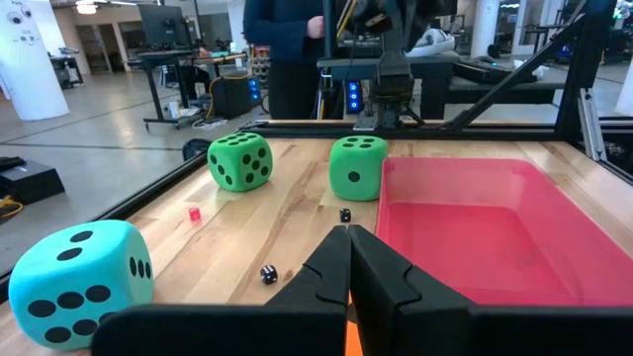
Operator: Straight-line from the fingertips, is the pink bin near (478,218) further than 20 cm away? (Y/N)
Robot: Y
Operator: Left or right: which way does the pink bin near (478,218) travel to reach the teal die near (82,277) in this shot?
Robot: Left
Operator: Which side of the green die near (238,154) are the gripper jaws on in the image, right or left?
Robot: Right
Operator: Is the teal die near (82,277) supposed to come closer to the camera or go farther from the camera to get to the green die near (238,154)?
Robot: Farther
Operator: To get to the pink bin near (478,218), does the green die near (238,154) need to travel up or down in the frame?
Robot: Down
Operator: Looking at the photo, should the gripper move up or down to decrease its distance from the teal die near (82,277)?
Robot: Down
